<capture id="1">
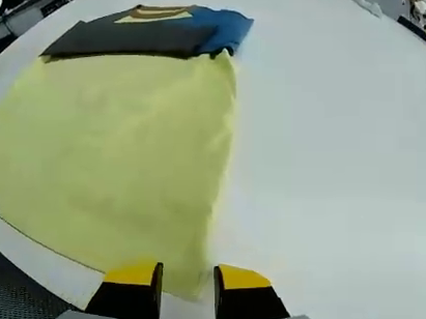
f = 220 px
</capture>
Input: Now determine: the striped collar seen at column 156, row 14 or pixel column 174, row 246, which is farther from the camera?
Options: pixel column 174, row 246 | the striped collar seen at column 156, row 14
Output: the striped collar seen at column 156, row 14
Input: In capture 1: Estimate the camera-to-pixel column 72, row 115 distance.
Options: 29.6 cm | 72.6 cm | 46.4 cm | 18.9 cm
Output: 18.9 cm
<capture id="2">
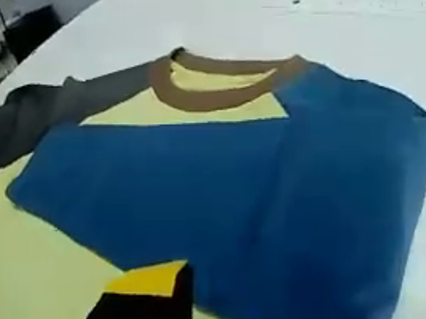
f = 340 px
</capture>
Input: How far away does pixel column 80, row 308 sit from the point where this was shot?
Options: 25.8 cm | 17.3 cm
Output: 17.3 cm
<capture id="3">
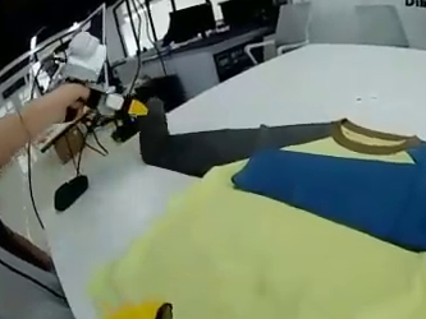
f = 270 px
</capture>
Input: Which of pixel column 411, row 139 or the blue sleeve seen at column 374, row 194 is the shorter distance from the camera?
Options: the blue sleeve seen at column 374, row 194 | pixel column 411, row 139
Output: the blue sleeve seen at column 374, row 194
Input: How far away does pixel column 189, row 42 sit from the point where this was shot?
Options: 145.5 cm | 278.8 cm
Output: 278.8 cm
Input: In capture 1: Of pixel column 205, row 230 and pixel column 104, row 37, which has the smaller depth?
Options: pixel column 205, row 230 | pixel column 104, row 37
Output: pixel column 205, row 230
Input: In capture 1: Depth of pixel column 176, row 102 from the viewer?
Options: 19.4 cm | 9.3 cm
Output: 19.4 cm
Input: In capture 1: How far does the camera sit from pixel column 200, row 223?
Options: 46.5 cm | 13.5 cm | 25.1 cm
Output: 13.5 cm
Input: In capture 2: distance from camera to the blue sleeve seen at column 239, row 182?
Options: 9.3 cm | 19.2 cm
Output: 19.2 cm
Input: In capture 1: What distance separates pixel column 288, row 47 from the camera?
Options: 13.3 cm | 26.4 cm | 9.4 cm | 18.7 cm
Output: 26.4 cm
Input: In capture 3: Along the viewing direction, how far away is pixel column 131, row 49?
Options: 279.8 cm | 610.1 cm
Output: 610.1 cm
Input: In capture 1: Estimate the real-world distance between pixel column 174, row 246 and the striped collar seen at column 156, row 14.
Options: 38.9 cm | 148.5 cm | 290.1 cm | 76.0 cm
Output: 38.9 cm
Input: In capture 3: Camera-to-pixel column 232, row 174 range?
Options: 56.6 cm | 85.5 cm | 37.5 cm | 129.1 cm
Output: 37.5 cm
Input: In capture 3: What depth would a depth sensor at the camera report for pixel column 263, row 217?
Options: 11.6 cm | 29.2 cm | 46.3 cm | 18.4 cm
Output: 29.2 cm
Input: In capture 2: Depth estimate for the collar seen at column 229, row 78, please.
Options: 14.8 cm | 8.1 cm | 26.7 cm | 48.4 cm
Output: 26.7 cm
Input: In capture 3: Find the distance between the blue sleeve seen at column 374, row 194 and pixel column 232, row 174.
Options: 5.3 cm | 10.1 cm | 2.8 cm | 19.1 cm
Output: 19.1 cm
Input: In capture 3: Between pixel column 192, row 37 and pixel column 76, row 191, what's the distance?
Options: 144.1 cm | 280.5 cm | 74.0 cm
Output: 280.5 cm
